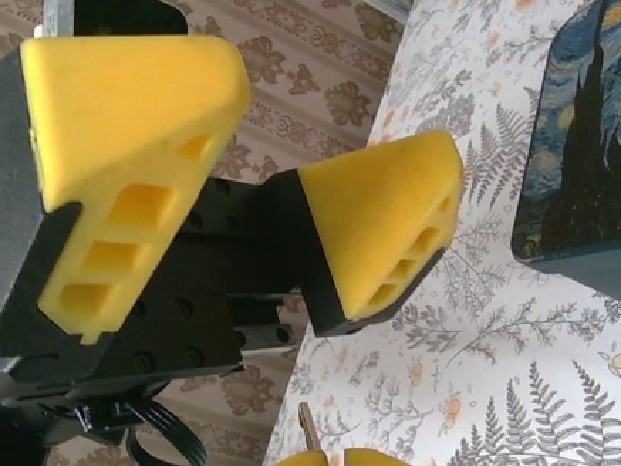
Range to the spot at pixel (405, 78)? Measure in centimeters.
67.5 centimeters
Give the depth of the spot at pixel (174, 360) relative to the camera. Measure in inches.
5.8 inches
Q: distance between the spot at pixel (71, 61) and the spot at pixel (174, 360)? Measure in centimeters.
8.1 centimeters
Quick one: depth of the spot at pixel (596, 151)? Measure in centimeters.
22.0 centimeters
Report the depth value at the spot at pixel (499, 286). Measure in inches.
14.3 inches
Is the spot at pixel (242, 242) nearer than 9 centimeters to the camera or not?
Nope
